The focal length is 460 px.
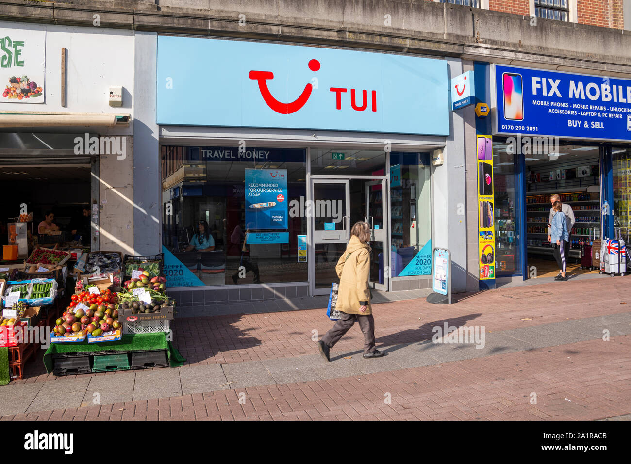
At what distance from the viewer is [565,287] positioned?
10.4m

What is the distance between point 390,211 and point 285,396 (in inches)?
245

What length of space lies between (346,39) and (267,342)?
629 cm

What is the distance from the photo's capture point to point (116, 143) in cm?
816

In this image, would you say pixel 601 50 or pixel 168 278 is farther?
pixel 601 50

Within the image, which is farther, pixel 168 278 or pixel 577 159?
pixel 577 159

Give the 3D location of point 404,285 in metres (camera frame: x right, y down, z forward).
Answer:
(1.97, 1.20, 10.20)

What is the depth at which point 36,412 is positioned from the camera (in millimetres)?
4438

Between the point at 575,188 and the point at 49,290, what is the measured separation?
1399 centimetres

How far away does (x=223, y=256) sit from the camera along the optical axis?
9141 mm

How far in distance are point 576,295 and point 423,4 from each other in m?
7.03

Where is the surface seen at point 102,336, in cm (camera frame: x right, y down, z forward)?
(-256, 125, 550)

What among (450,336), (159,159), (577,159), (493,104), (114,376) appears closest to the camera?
(114,376)

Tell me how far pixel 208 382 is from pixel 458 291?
6.65 m

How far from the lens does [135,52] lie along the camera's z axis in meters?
8.28

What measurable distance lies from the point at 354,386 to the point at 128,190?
5553 mm

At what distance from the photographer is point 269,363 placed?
582 cm

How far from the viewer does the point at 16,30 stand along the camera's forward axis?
25.7ft

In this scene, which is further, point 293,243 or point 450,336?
point 293,243

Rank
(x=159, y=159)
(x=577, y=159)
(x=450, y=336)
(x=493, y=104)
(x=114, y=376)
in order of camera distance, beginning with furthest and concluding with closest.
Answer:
(x=577, y=159), (x=493, y=104), (x=159, y=159), (x=450, y=336), (x=114, y=376)

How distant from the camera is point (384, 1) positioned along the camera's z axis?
32.1 feet

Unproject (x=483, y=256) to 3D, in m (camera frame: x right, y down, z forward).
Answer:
(3.80, 0.55, 10.39)

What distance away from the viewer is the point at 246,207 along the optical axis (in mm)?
9219
